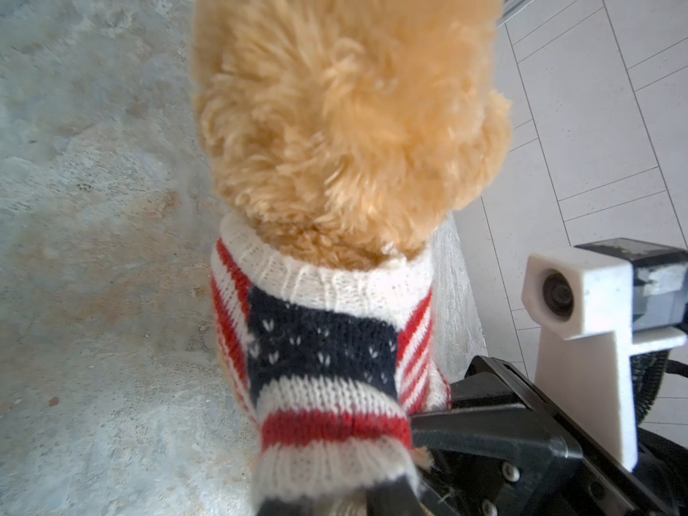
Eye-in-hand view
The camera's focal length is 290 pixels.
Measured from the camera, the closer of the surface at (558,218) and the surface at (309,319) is the surface at (309,319).
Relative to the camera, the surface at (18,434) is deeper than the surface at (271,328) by 0.04 meters.
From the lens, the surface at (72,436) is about 0.13 meters away.
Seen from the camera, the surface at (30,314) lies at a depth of 0.14 meters.
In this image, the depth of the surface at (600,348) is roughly 0.12 meters.
